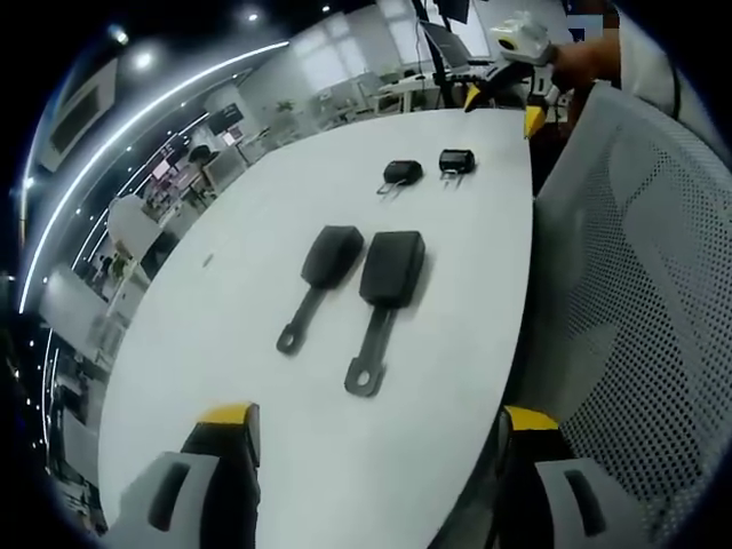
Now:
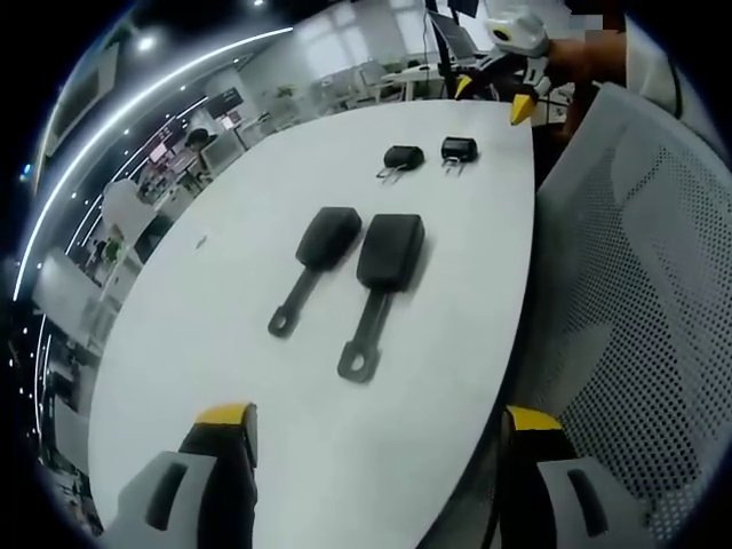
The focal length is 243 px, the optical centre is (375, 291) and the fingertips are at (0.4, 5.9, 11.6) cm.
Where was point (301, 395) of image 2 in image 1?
[309, 409]
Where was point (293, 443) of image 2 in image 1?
[301, 453]
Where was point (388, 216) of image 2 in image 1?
[388, 234]
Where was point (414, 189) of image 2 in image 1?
[414, 204]
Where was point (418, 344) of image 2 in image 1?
[421, 359]
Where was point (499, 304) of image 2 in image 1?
[499, 317]
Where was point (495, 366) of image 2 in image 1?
[497, 378]
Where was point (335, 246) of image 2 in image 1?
[338, 264]
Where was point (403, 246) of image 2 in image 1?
[404, 263]
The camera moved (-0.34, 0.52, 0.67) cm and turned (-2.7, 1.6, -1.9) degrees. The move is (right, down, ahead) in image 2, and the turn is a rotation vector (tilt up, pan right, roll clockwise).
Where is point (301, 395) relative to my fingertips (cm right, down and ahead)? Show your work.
In image 1: (309, 409)
Lens distortion: too large to triangulate
Depth ~ 17.6 cm
Right of the camera ~ -6.0 cm
Down from the camera ~ 8.3 cm
From the fingertips = (right, down, depth) - fingertips = (-6.0, 8.3, 17.6) - (0.4, 5.9, 11.6) = (-6.4, 2.4, 6.0) cm
If I closed now, would that point be between the fingertips? no
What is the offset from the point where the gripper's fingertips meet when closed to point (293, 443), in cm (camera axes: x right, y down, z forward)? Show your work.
In image 1: (301, 453)
Lens distortion: too large to triangulate
Depth ~ 15.4 cm
Right of the camera ~ -6.4 cm
Down from the camera ~ 11.8 cm
From the fingertips = (right, down, depth) - fingertips = (-6.4, 11.8, 15.4) - (0.4, 5.9, 11.6) = (-6.8, 5.9, 3.8) cm
If I closed now, would that point be between the fingertips? no
